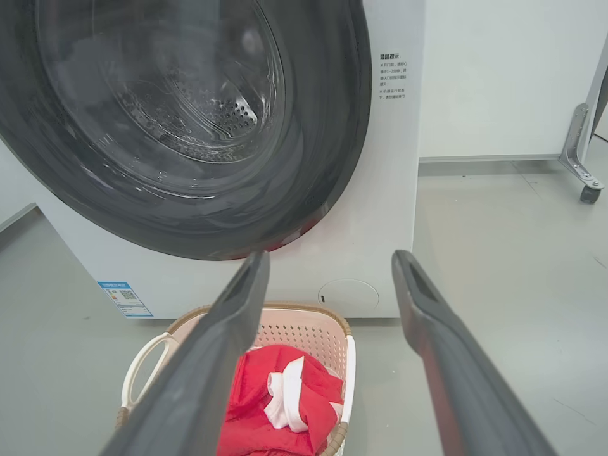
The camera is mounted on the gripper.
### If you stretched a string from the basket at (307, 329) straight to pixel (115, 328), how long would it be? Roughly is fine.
46 cm

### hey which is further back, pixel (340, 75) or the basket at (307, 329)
the basket at (307, 329)

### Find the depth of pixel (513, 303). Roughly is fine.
54 cm

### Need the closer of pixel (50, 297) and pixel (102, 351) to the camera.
pixel (102, 351)

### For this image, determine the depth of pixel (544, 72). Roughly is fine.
77 cm

